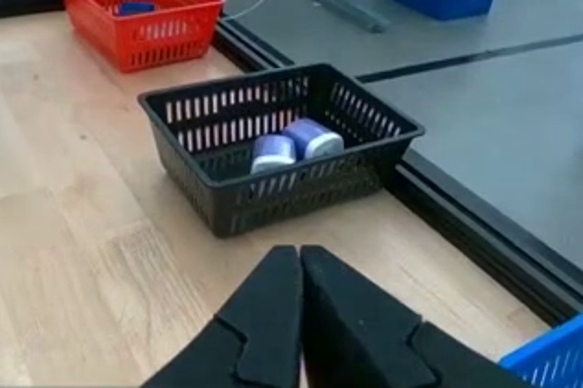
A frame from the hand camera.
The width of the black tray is 153 mm.
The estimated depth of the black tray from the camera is 418 mm.
